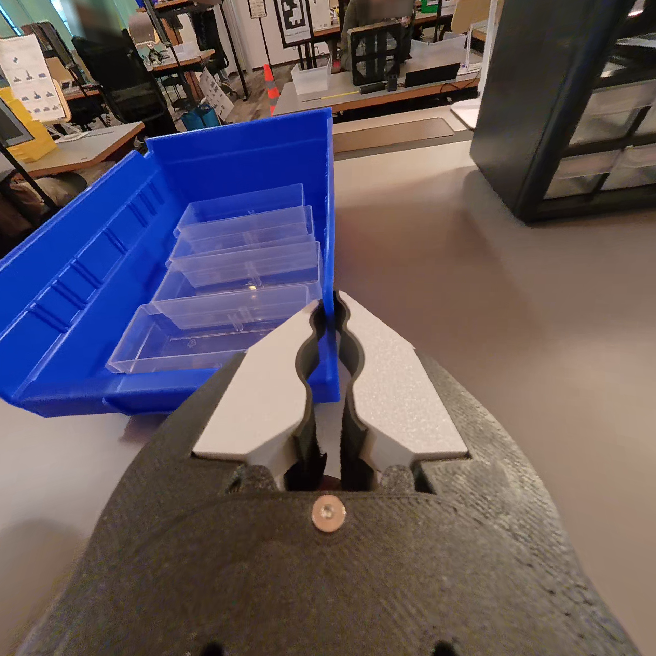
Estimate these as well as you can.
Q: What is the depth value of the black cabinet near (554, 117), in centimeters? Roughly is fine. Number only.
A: 22
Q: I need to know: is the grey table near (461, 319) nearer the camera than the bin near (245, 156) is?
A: Yes
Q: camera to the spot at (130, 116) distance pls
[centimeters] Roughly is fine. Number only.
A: 300
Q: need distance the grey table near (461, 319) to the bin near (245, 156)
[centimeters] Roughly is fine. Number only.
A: 30
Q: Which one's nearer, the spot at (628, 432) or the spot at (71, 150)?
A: spot at (628, 432)
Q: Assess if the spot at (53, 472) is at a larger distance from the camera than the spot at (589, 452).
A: Yes
